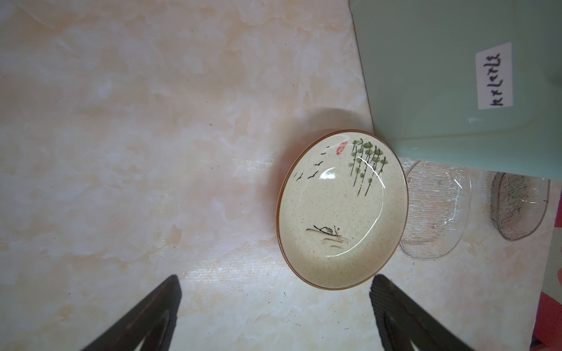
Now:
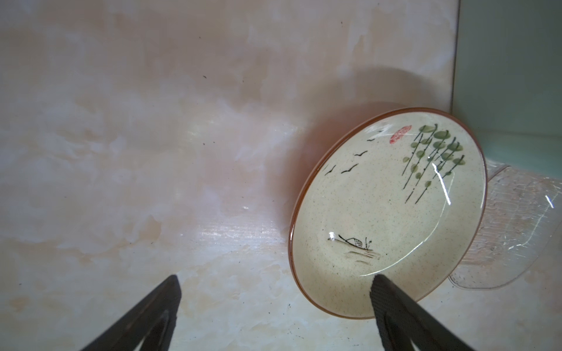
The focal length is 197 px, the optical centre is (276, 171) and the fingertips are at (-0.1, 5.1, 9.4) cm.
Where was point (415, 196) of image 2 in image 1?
[363, 190]
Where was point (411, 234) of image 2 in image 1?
[367, 220]
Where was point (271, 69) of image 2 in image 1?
[252, 116]
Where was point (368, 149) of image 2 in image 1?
[323, 160]
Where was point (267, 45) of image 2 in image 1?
[249, 101]
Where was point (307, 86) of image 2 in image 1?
[277, 123]
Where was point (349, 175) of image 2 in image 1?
[313, 179]
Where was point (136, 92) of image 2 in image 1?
[166, 138]
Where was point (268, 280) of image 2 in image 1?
[265, 271]
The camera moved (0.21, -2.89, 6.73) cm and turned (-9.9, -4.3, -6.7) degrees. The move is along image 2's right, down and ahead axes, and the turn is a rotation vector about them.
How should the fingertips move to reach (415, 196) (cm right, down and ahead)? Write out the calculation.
Same point in image 1: (363, 190)
Lens distortion: small
Corrected for the turn = (363, 190) rotated by (9.9, 4.3, 6.7) degrees = (380, 167)
Shift in x = 380 - 415 = -35 px
Pixels from centre = 380 - 276 = 104 px
Depth = (focal length · move right - pixels from centre · move ahead) / shift = (197 · 0.21 - 104 · 6.73) / (-35) = (41.37 - 699.92) / (-35) = -658.55 / (-35) = 18.8 cm
Right of the camera ≈ 13.3 cm
Down from the camera ≈ 2.2 cm
From the fingertips = (right, down, depth) - fingertips = (13.3, 2.2, 18.8) - (-0.1, 5.1, 9.4) = (13.4, -2.9, 9.4) cm
If I closed now, would that point be between the fingertips? no
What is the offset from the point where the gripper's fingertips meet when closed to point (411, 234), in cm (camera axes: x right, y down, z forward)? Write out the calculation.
Same point in image 1: (367, 220)
Lens distortion: small
Corrected for the turn = (367, 220) rotated by (9.9, 4.3, 6.7) degrees = (378, 197)
Shift in y = 197 - 234 = -37 px
Pixels from centre = 197 - 171 = 26 px
Depth = (focal length · move down - pixels from centre · move ahead) / shift = (197 · (-2.89) - 26 · 6.73) / (-37) = (-569.33 - 174.98) / (-37) = -744.31 / (-37) = 20.1 cm
Right of the camera ≈ 13.8 cm
Down from the camera ≈ 6.0 cm
From the fingertips = (right, down, depth) - fingertips = (13.8, 6.0, 20.1) - (-0.1, 5.1, 9.4) = (13.9, 0.9, 10.7) cm
If I closed now, would that point be between the fingertips? no
